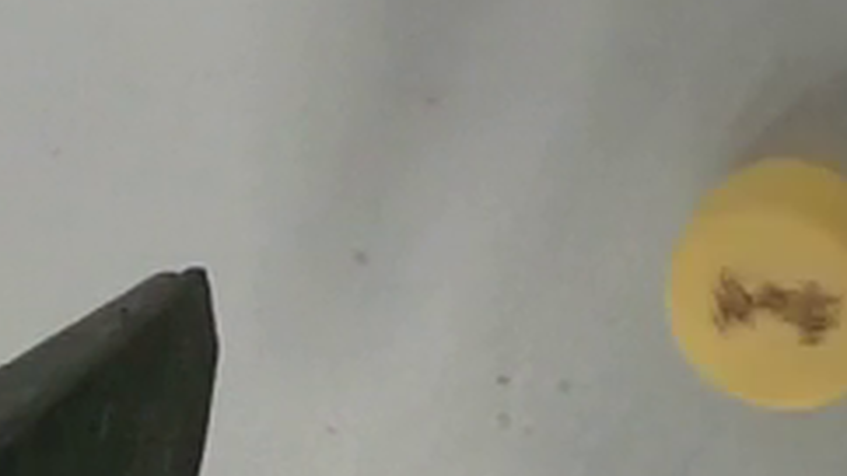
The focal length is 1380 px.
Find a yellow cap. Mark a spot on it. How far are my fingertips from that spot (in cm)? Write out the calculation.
Where the fingertips would meet: pixel (564, 303), depth ≈ 14.9 cm
Yellow cap: pixel (789, 271), depth ≈ 17.2 cm
Forward = object depth - fingertip depth = 17.2 - 14.9 = 2.3 cm
Right of the fingertips ≈ 2.8 cm
Down from the fingertips ≈ -0.1 cm
Distance = √(forward² + right² + down²) = √(2.3² + 2.8² + (-0.1)²) = 3.6 cm
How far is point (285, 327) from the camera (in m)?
0.214
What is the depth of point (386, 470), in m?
0.212
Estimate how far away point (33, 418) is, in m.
0.102
